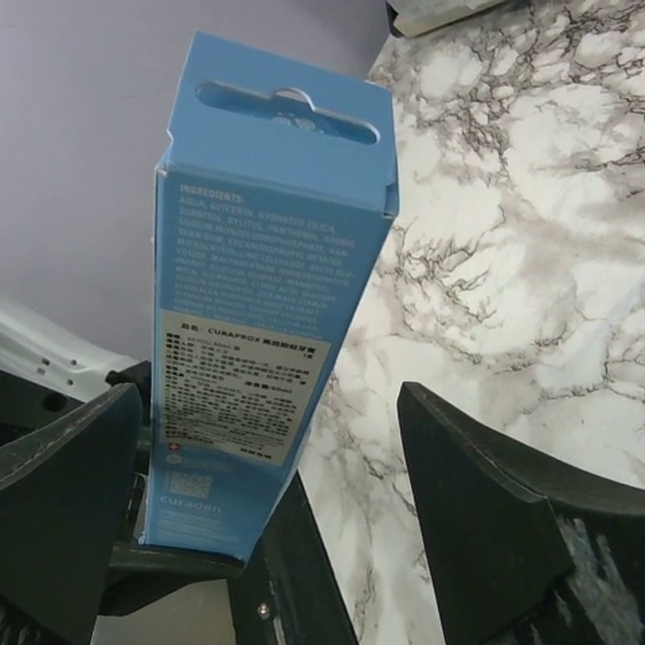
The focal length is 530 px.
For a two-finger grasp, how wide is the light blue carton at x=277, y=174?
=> 4 cm
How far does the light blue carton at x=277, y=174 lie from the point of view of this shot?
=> 8 cm
